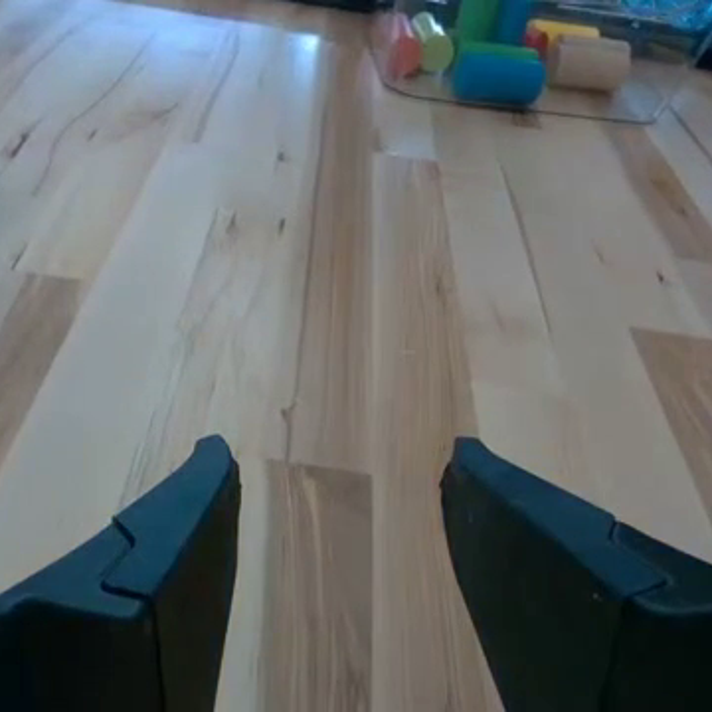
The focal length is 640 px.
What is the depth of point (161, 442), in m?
0.233
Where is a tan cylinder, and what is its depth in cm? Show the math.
Position in the image: (586, 58)
Endpoints: (586, 87), (591, 38)
Apparent span = sqrt((591 - 586)^2 + (87 - 38)^2) = 49 px
True span ≈ 3.7 cm
Distance from the camera = focal length * true span / apparent span = 640 * 3.7 / 49 = 48.3 cm
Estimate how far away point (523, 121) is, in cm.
45.5
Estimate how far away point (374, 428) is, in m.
0.250
